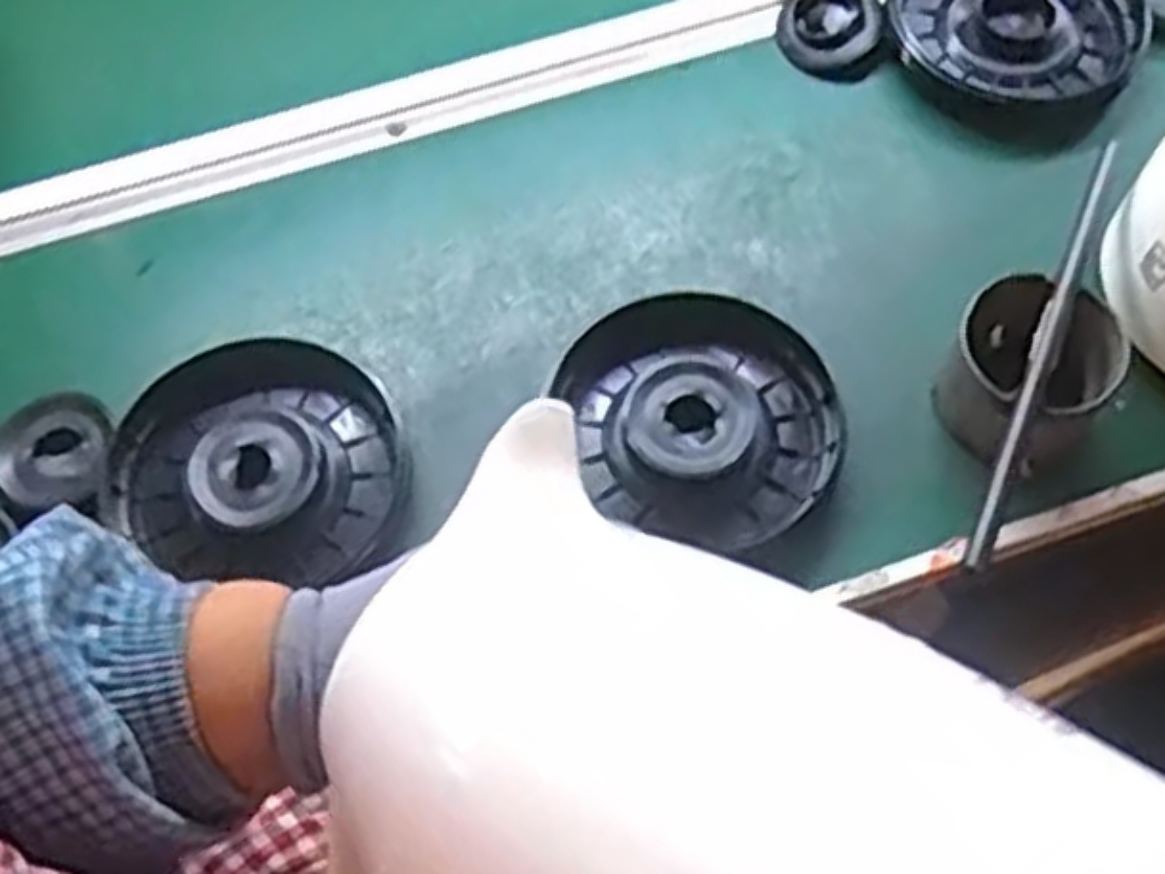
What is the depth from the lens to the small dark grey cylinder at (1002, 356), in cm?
58.0
